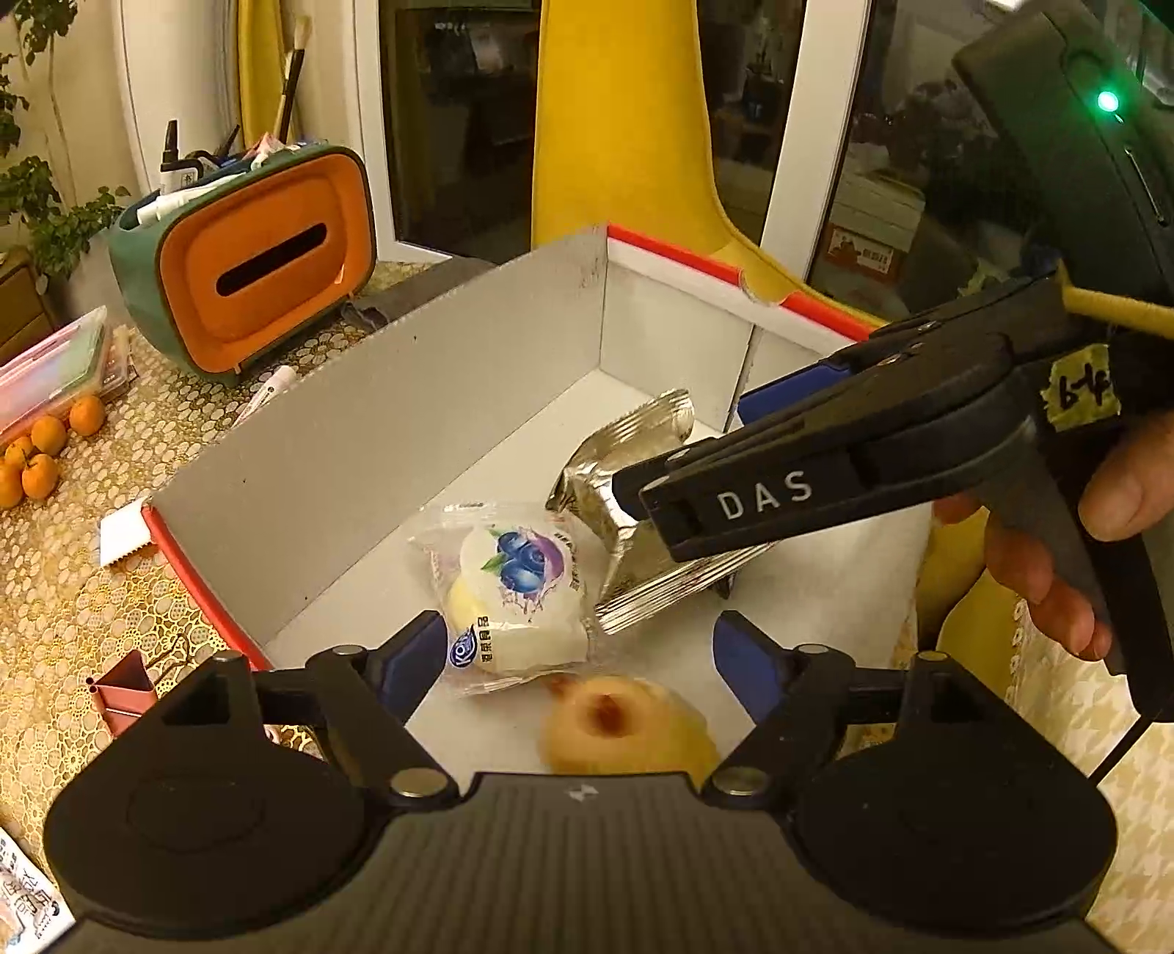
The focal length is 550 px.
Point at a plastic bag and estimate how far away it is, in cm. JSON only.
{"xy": [511, 588], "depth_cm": 19.9}
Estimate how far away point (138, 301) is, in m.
0.287
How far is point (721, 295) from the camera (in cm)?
27.2
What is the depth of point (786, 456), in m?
0.100
